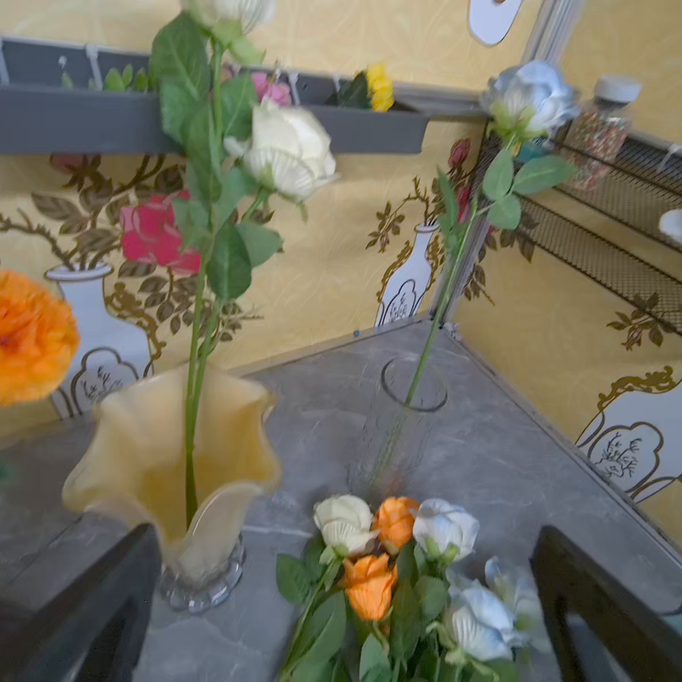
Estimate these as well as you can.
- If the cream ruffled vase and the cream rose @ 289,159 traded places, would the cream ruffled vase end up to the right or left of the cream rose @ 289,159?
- Right.
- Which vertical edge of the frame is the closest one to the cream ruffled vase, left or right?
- Left.
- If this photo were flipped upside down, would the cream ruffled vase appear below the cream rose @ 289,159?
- No.
